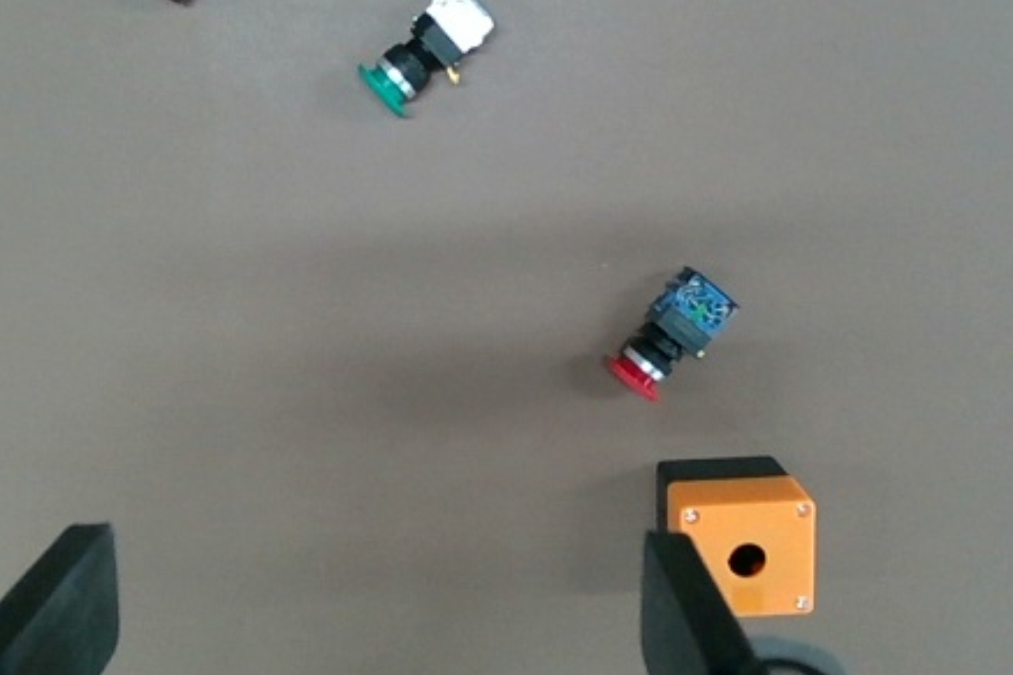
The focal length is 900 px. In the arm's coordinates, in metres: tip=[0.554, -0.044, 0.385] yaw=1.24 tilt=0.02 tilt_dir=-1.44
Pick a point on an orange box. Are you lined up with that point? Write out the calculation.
Orange box: pixel (747, 516)
Going straight down, the gripper lands at: (435, 241)
Gap right in the image ≈ 0.176 m
Gap up in the image ≈ -0.152 m
Image right, in the arm's axes = (cos(yaw), sin(yaw)) = (cos(1.24), sin(1.24)) = (0.325, 0.946)
Image up, in the arm's axes = (-sin(yaw), cos(yaw)) = (-0.946, 0.325)
Move = gap right × image right + gap up × image up = 0.176 × (0.325, 0.946) + (-0.152) × (-0.946, 0.325) = (0.201, 0.117) m
New position = tip + move = (0.554, -0.044) + (0.201, 0.117) = (0.755, 0.073) m
Length of the move = √(0.201² + 0.117²) = 0.233 m
Lined up (within 0.02 m)? 0.233 ≥ 0.02, so no
